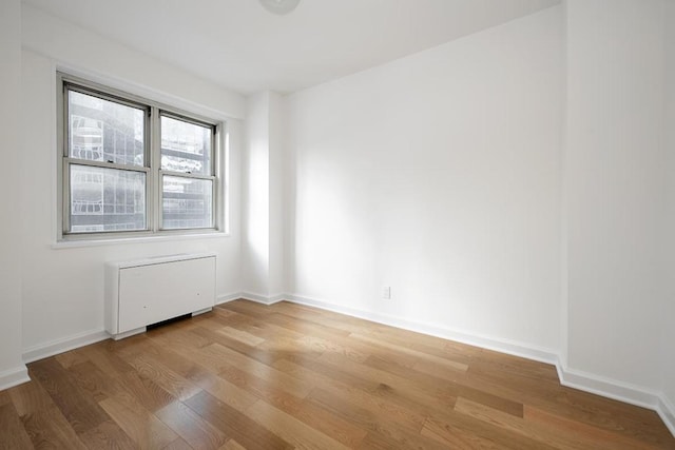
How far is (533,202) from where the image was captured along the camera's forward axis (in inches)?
86.2

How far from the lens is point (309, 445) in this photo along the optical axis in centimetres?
137

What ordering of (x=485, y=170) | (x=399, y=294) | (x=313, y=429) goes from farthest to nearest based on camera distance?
(x=399, y=294), (x=485, y=170), (x=313, y=429)

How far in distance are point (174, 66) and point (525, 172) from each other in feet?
11.8

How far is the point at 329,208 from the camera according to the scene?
3.33 metres

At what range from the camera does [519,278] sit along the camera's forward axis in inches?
88.6

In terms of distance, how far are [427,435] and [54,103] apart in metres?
3.59

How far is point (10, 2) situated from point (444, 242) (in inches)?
140

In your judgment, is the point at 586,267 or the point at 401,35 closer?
the point at 586,267

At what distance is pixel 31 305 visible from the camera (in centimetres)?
219

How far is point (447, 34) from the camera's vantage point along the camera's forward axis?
243cm

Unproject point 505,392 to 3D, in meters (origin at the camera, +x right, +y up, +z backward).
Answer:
(1.08, -1.08, -1.80)

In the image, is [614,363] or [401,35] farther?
[401,35]

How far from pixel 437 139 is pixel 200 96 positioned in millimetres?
2696

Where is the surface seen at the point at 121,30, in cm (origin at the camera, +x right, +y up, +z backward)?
(-186, 168, -241)

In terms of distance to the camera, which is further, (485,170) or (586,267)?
(485,170)

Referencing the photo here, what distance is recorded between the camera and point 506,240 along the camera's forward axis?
2.30 meters

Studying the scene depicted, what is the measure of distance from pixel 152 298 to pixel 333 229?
197 centimetres

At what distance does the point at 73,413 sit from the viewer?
159cm

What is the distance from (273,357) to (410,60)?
299 centimetres

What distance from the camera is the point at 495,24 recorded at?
2303 mm

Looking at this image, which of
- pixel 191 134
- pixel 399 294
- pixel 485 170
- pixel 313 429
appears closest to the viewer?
pixel 313 429

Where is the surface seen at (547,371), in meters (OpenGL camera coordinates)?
(1.54, -1.07, -2.04)
